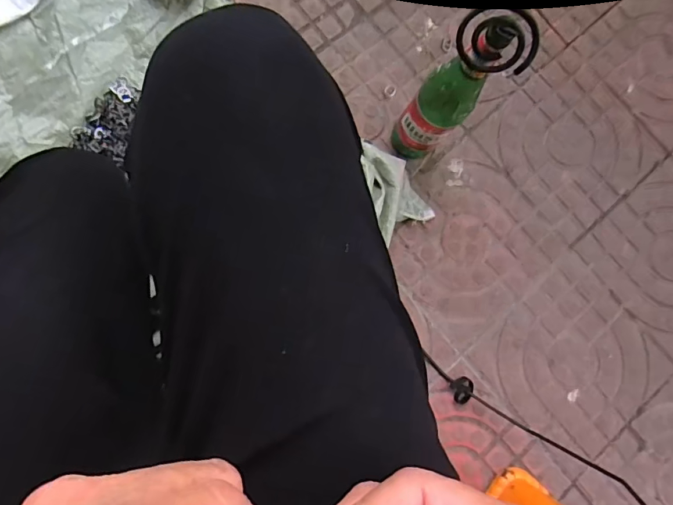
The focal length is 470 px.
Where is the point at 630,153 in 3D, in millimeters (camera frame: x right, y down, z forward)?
(468, -157, 743)

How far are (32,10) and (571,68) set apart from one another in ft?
2.647

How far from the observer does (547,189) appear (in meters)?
0.739

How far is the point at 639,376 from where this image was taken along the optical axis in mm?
704

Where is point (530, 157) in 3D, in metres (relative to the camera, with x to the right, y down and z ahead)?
(0.308, -0.151, 0.743)

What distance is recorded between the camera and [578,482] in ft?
2.224

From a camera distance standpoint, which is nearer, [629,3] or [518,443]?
[518,443]

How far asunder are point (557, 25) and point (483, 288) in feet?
1.522

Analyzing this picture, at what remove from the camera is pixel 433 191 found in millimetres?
719

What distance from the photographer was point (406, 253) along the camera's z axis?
698 millimetres

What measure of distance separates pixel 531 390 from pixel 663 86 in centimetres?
54.1

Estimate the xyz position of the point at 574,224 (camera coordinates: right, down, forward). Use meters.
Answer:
(0.372, -0.044, 0.729)

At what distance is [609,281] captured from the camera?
28.33 inches

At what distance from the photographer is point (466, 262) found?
707 millimetres

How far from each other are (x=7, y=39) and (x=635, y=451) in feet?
3.512

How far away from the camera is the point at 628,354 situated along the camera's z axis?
0.707 meters

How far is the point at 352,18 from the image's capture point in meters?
0.739

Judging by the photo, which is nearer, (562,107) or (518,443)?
(518,443)

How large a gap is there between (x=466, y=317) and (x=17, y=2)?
77.4cm

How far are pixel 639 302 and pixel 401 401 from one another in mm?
646
